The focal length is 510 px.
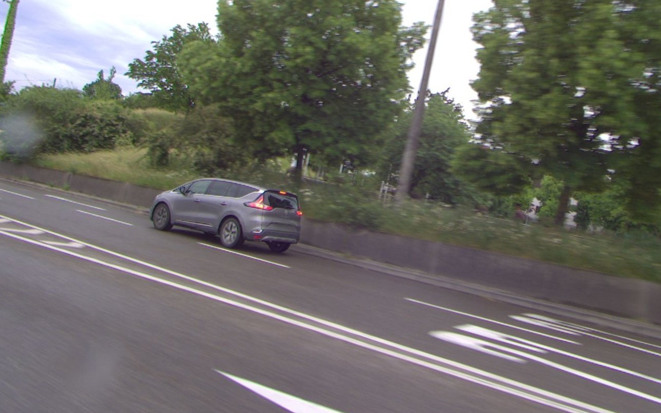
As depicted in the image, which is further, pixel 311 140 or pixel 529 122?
pixel 311 140

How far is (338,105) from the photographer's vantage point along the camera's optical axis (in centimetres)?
1769

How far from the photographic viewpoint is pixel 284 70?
16571 millimetres

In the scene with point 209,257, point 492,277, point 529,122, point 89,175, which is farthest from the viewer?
point 89,175

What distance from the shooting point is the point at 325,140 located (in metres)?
17.5

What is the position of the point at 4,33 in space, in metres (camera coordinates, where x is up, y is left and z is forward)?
(11.90, 22.94, 38.97)

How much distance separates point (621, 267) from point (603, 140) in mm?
4583

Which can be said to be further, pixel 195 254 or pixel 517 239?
pixel 517 239

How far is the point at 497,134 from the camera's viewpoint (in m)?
11.8

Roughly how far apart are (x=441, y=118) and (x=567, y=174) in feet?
37.0

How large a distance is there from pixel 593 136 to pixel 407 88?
7.59 meters

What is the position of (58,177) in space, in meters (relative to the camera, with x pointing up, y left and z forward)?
(1.36, 13.19, 26.67)

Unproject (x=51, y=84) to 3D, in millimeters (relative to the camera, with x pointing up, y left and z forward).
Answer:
(6552, 15417, 30311)

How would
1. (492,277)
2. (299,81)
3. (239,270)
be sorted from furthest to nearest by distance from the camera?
(299,81) → (492,277) → (239,270)

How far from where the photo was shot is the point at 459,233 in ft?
44.2

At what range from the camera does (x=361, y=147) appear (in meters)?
17.4

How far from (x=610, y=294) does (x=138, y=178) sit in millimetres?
19482

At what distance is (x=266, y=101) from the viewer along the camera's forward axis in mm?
16471

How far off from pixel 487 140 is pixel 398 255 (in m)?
4.07

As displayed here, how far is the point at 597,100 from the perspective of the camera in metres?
10.0

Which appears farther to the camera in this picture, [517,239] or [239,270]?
[517,239]

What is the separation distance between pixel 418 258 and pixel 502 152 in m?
3.62

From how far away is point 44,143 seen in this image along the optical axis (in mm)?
29158
